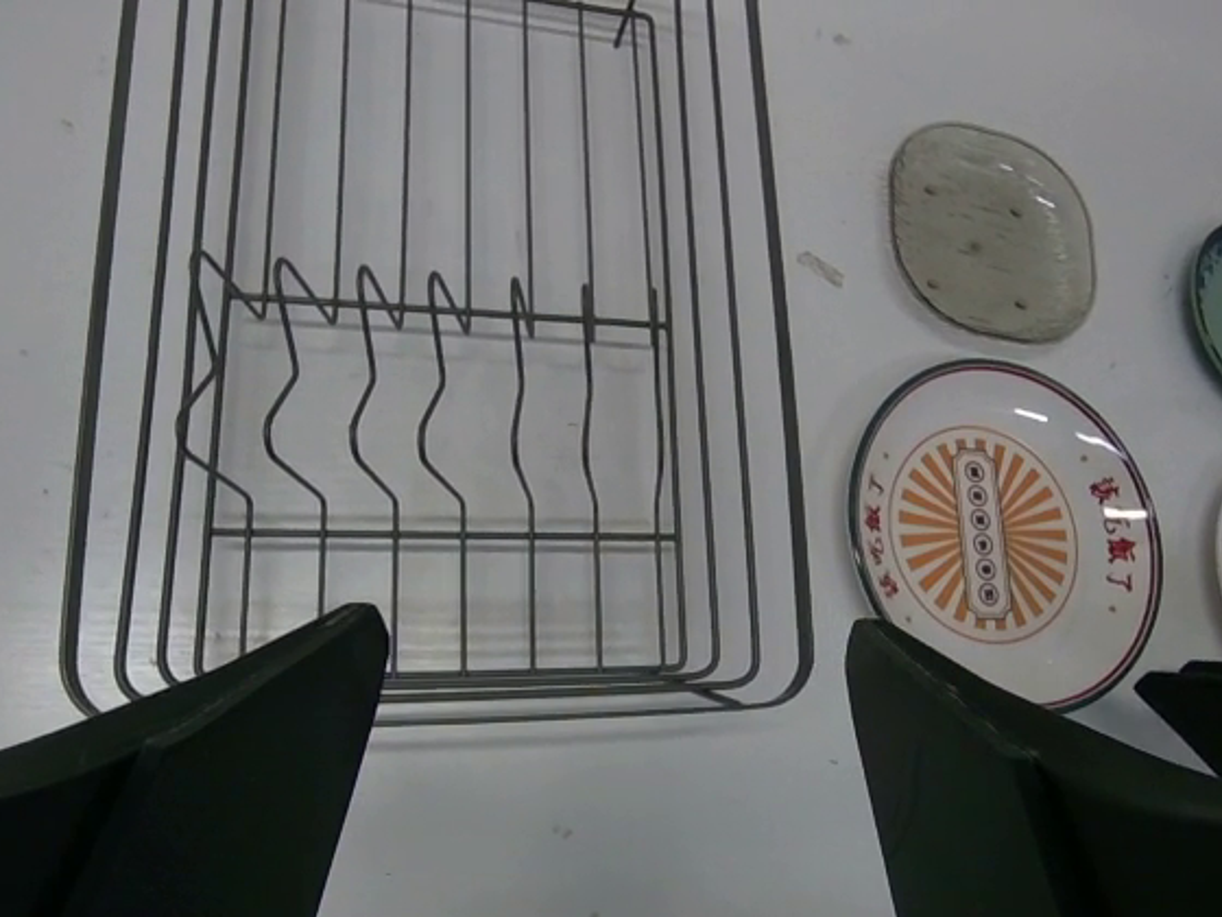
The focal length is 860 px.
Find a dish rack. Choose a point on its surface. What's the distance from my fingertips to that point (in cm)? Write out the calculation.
Where the fingertips would meet: pixel (611, 628), depth ≈ 14.9 cm
Dish rack: pixel (546, 317), depth ≈ 44.1 cm
Forward = object depth - fingertip depth = 44.1 - 14.9 = 29.2 cm
Right of the fingertips ≈ -4.5 cm
Down from the fingertips ≈ -12.7 cm
Distance = sqrt(forward^2 + right^2 + down^2) = sqrt(29.2^2 + (-4.5)^2 + (-12.7)^2) = 32.2 cm
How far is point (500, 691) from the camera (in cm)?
39.5
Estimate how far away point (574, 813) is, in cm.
39.2
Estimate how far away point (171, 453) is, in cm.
37.9
